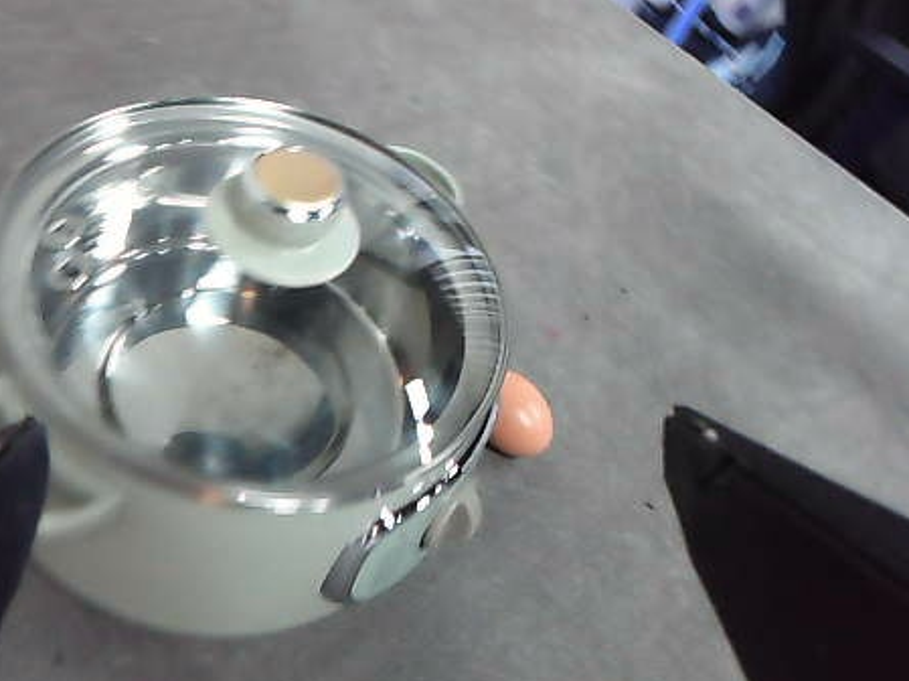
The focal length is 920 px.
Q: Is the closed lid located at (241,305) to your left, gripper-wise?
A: Yes
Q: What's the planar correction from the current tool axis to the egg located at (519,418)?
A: 9.7 centimetres right / 21.0 centimetres down
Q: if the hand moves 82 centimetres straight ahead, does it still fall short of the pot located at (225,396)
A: No
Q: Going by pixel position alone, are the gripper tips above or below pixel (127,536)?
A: Above
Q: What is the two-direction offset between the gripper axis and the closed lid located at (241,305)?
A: 6.7 centimetres left / 14.0 centimetres down
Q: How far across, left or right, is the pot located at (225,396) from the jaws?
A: 7.2 centimetres left
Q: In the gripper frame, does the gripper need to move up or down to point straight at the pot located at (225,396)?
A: Down
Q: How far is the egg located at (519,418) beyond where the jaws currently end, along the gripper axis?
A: Approx. 36.4 centimetres
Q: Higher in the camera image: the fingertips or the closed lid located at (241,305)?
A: The closed lid located at (241,305)
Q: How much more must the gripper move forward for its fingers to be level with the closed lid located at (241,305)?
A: Approx. 37.2 centimetres
